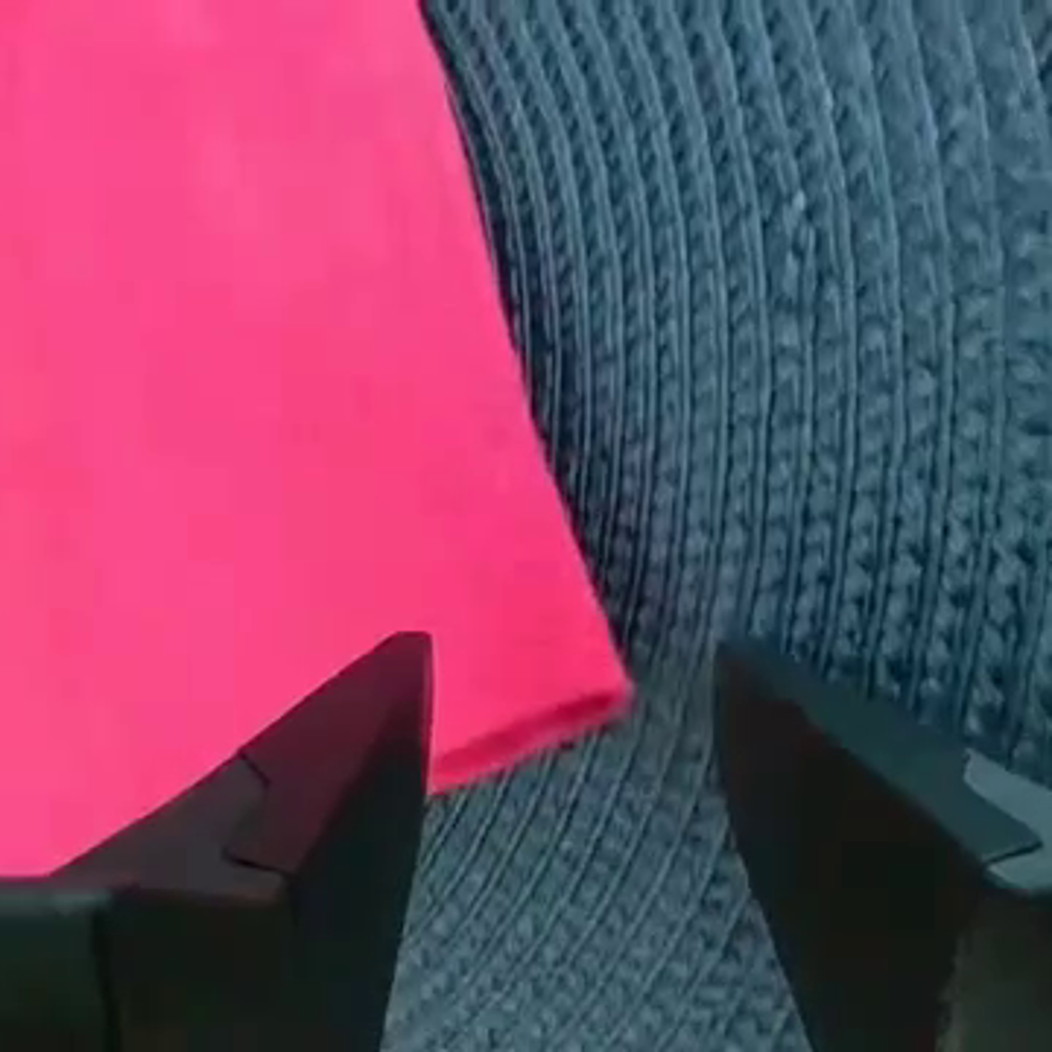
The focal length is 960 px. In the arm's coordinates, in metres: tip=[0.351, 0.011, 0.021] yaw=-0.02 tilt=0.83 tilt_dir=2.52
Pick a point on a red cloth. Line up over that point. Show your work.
Red cloth: at (194, 428)
Spot straight below the gripper: (657, 682)
Offset right in the picture ≈ -0.095 m
Offset up in the picture ≈ 0.041 m
Picture right, in the arm's axes = (cos(yaw), sin(yaw)) = (cos(-0.02), sin(-0.02)) = (1.000, -0.020)
Picture up, in the arm's axes = (-sin(yaw), cos(yaw)) = (0.020, 1.000)
Move = offset right · picture right + offset up · picture up = -0.095 · (1.000, -0.020) + 0.041 · (0.020, 1.000) = (-0.094, 0.043) m
New position = tip + move = (0.351, 0.011) + (-0.094, 0.043) = (0.257, 0.054) m
Distance to move = √((-0.094)² + 0.043²) = 0.103 m
Lined up to begin with (within 0.02 m)? 0.103 ≥ 0.02, so no
